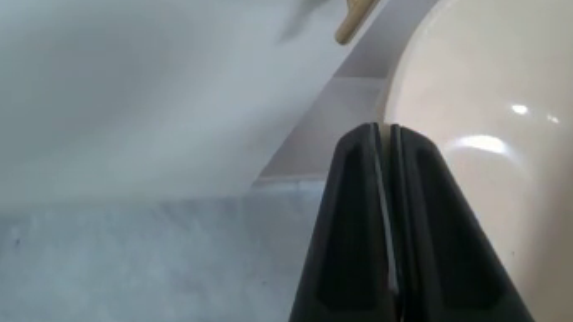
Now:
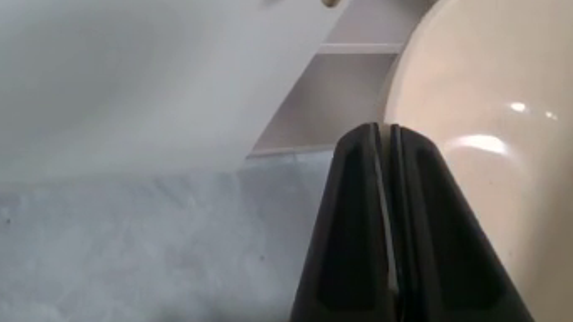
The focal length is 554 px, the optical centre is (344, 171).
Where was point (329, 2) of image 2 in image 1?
[341, 40]
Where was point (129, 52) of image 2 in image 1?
[151, 82]
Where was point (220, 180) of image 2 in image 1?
[225, 205]
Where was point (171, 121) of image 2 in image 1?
[184, 147]
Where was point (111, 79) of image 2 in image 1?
[131, 107]
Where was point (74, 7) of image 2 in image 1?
[105, 40]
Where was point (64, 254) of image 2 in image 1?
[71, 275]
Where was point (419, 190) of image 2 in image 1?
on the gripper
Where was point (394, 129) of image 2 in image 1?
on the gripper
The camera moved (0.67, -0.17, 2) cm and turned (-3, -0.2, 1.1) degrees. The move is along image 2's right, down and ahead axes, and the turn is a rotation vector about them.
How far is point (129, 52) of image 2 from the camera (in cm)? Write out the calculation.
In image 1: (151, 82)
Lens distortion: small
With the camera's turn undone = (151, 82) rotated by (3, 0.2, -1.1) degrees = (149, 56)
Disparity in x = 149 - 129 = 20 px
Pixels from centre = 149 - 344 = -195 px
Depth = (focal length * move right - pixels from centre * move ahead) / disparity = (554 * 0.67 - (-195) * 2) / 20 = (371.18 - (-390)) / 20 = 761.18 / 20 = 38.1 cm
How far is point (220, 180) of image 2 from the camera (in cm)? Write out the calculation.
In image 1: (225, 205)
Lens distortion: small
With the camera's turn undone = (225, 205) rotated by (3, 0.2, -1.1) degrees = (228, 178)
Disparity in x = 228 - 220 = 8 px, too small to triangulate
Estimated depth ~ 81.1 cm
